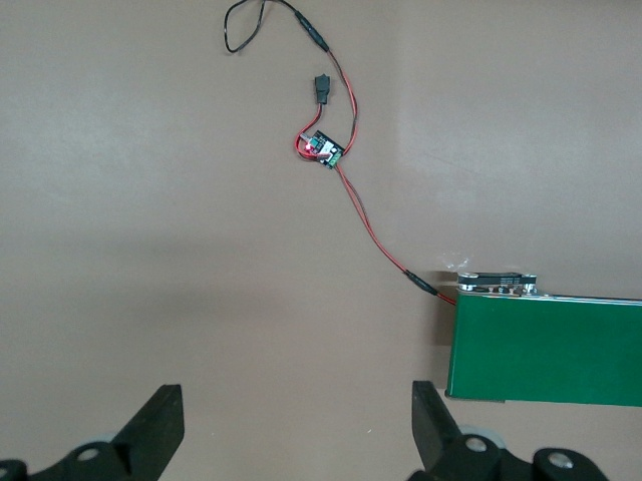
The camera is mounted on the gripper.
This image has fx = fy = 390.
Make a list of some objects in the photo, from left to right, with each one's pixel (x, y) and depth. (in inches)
small green circuit board: [330, 152], 21.9 in
green battery pack: [513, 340], 21.1 in

